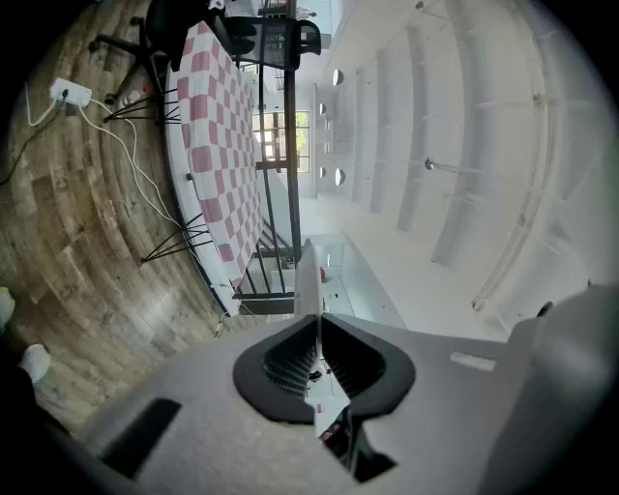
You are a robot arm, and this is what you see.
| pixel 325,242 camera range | 451.2cm |
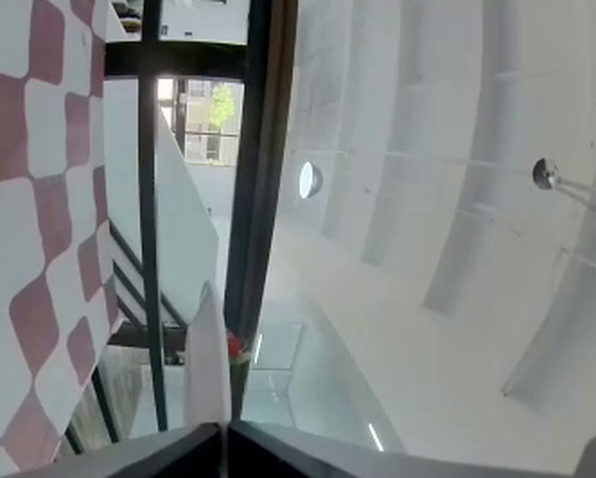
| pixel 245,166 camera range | 49.8cm |
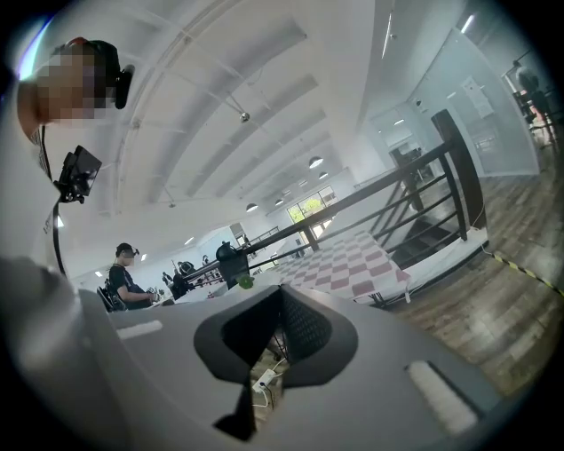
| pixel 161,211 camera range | 404.5cm |
